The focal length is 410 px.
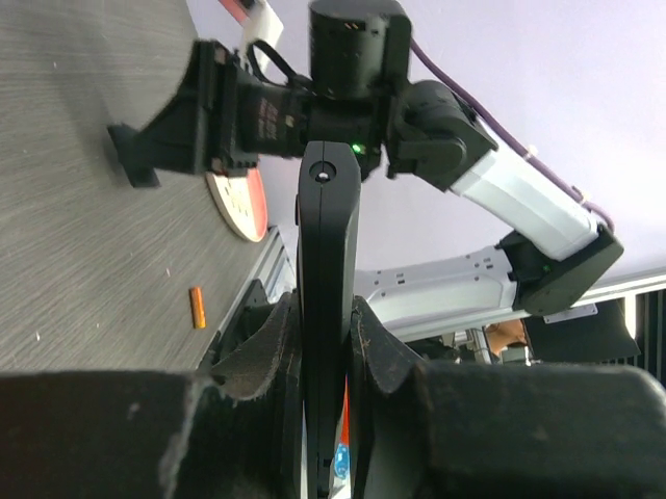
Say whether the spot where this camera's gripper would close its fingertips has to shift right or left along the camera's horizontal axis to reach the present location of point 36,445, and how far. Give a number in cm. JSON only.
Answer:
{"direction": "left", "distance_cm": 1.9}

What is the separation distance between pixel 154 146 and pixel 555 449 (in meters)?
0.356

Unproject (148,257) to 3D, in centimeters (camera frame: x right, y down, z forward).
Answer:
(-17.1, 0.5, 37.4)

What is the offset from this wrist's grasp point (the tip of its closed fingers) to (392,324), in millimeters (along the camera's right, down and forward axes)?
(128, 138, 721)

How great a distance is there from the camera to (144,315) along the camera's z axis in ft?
1.140

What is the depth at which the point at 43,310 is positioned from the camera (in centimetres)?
25.2

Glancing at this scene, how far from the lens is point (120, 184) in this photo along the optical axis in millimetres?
358

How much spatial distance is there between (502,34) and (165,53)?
1.709 feet

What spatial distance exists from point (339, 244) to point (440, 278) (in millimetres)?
405

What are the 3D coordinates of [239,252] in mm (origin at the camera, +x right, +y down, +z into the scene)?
(-137, 1, 595)

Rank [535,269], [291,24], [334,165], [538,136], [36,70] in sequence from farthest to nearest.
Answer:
[538,136]
[291,24]
[535,269]
[36,70]
[334,165]

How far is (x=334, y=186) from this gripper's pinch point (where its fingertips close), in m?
0.068

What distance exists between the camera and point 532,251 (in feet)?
1.484

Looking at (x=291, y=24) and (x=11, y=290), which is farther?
(x=291, y=24)

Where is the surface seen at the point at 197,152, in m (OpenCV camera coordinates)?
(-0.106, -0.077, 0.316)

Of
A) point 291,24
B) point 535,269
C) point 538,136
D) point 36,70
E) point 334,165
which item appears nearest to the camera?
point 334,165

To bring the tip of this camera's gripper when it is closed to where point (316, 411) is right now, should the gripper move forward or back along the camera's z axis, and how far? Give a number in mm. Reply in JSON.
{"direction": "back", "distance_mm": 34}

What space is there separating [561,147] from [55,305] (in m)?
0.789

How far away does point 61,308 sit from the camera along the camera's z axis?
0.872ft

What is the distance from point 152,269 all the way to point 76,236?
8.8 centimetres

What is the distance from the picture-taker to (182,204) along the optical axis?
46.3 centimetres

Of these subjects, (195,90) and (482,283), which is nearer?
(195,90)

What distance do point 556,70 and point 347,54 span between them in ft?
1.892

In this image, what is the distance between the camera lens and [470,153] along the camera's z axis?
0.326 meters

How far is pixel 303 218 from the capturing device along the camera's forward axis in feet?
0.285

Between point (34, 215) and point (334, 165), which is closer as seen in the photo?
point (334, 165)

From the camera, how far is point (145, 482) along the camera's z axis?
2.8 cm
